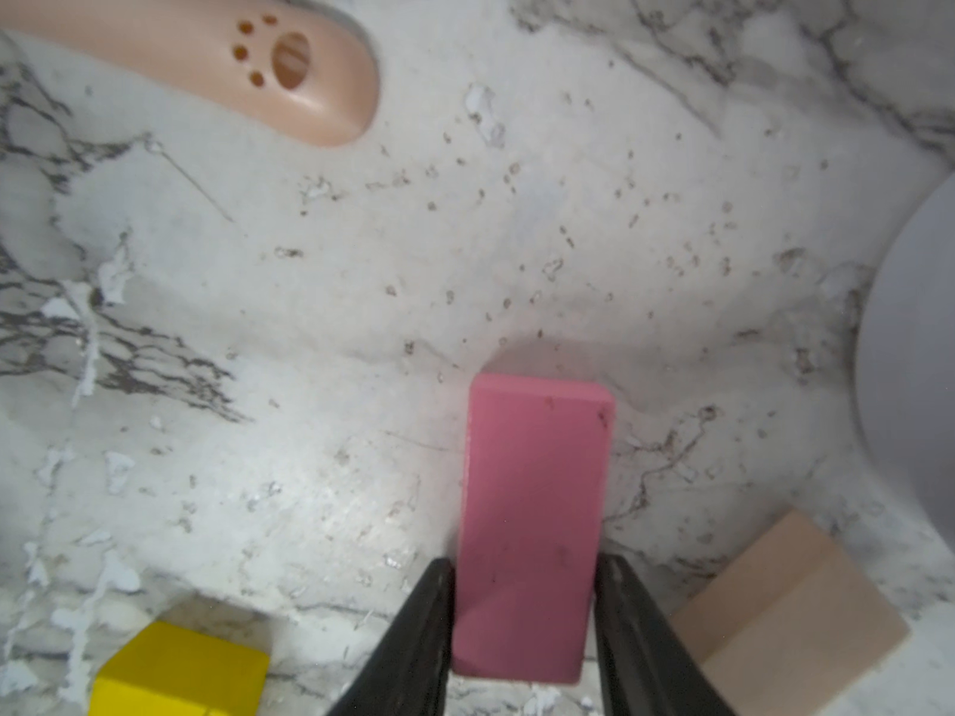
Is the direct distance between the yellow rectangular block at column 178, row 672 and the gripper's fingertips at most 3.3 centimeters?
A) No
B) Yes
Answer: A)
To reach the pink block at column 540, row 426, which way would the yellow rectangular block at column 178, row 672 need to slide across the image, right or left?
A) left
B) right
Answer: B)
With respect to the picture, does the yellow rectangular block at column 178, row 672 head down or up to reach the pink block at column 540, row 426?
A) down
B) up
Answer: B)
